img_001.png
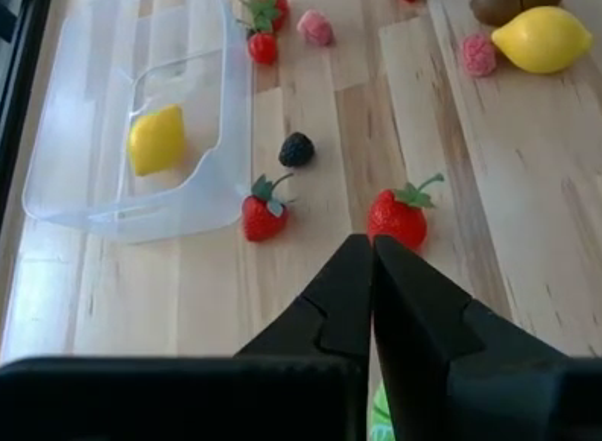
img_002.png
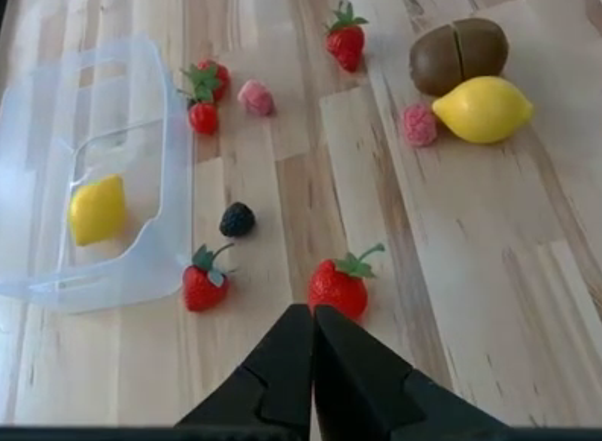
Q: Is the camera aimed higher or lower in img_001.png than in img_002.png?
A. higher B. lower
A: B
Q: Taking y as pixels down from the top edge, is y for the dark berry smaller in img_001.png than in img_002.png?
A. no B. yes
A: B
